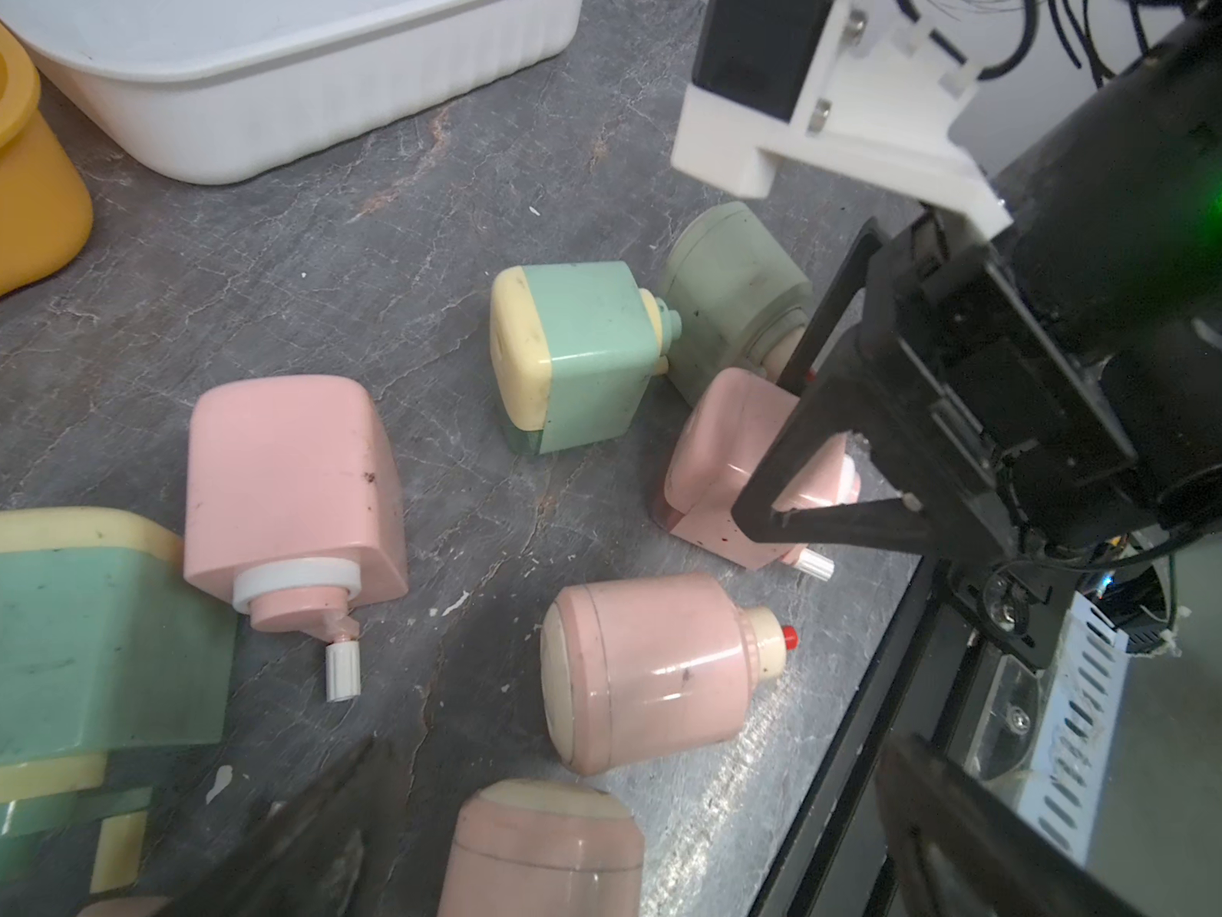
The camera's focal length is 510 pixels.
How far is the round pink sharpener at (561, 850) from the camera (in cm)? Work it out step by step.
Physical size ≈ 5.3 cm
Edges: (450, 850), (644, 850)
Size in pixels = 644 - 450 = 194 px
Distance = focal length * physical size / size in pixels = 510 * 5.3 / 194 = 13.9 cm
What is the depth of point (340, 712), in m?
0.21
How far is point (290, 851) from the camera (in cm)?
6.9
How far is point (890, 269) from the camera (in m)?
0.14
